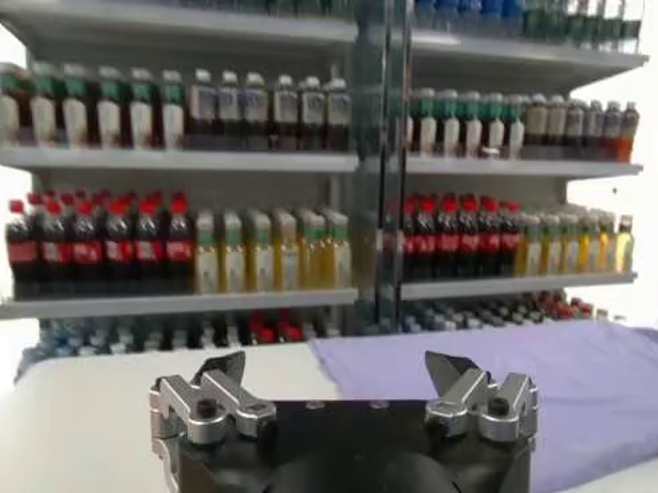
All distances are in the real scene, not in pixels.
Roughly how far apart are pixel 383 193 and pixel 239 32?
54.6 centimetres

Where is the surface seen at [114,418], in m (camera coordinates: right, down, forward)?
(-0.222, 0.178, 0.443)

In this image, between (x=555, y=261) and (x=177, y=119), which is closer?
(x=177, y=119)

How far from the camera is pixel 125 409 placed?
461 mm

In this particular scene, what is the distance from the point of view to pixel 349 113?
1204 mm

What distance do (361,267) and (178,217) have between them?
0.491 metres

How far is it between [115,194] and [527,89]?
1478mm

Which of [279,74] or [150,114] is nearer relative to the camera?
[150,114]

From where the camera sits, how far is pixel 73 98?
1.013 metres

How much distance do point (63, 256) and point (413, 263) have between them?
912mm

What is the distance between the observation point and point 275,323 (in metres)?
1.286

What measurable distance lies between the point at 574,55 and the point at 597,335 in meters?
0.987

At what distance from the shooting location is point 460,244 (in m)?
1.321

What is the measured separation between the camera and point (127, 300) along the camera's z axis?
1.048m

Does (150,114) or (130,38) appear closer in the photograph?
(150,114)

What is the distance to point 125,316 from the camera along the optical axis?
1267 mm

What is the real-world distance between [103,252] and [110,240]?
39mm

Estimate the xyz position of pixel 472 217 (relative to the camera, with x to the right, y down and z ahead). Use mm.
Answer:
(421, -84, 1321)

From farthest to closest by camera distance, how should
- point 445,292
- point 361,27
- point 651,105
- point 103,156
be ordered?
point 651,105 > point 445,292 > point 361,27 > point 103,156

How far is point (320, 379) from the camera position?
21.59 inches

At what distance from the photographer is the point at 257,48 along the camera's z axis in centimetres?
124.8

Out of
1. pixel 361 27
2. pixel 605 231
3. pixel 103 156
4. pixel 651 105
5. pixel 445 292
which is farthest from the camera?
pixel 651 105

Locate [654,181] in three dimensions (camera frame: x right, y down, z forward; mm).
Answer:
(1500, -298, 2089)
